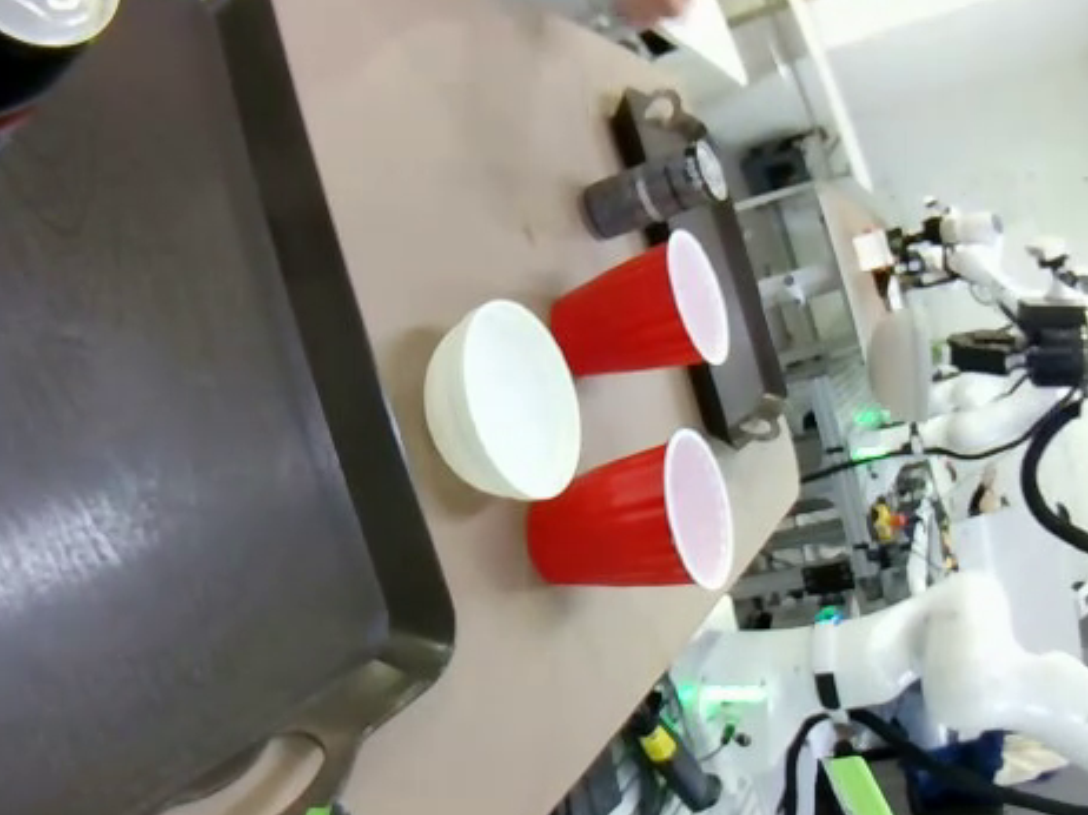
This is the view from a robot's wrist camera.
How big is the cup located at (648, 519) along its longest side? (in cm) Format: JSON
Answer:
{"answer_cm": 13.0}
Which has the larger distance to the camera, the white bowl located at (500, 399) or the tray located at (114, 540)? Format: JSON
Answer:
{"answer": "white bowl"}
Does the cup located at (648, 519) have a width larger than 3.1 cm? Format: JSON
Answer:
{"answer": true}
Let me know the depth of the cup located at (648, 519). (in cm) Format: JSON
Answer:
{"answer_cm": 47.8}
